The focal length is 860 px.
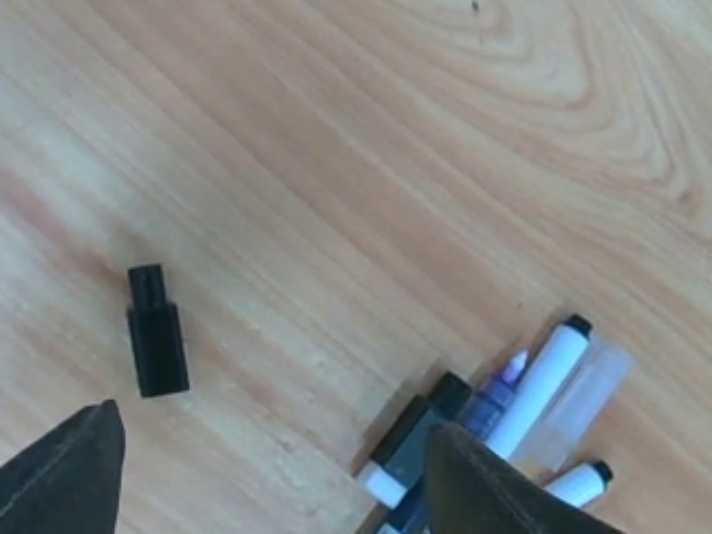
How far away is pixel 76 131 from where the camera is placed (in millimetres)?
219

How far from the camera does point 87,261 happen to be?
0.722 ft

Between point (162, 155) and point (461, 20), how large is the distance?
0.092 metres

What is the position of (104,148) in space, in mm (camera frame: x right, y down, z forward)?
(-65, -31, 221)

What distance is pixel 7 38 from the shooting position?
0.700 feet

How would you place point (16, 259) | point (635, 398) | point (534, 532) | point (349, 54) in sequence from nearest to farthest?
point (534, 532), point (16, 259), point (349, 54), point (635, 398)

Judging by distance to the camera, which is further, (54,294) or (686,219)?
(686,219)

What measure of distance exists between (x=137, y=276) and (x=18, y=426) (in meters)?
0.051

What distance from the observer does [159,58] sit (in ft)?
0.737

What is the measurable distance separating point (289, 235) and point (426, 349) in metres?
0.051

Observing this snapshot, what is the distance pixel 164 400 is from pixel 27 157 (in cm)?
7.2

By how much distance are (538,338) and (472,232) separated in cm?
3.8

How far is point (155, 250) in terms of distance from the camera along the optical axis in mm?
225

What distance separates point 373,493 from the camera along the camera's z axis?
9.26 inches

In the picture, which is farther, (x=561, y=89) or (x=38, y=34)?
(x=561, y=89)

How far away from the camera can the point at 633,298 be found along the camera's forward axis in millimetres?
267

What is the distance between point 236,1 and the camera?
230mm

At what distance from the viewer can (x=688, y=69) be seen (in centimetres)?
27.1

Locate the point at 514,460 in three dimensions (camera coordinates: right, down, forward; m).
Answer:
(0.046, 0.057, 0.254)

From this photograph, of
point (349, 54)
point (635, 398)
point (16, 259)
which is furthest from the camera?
point (635, 398)

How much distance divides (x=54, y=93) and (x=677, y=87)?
180 millimetres

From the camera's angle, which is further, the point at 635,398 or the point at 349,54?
the point at 635,398

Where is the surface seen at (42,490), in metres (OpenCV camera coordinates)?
(-0.038, 0.027, 0.100)
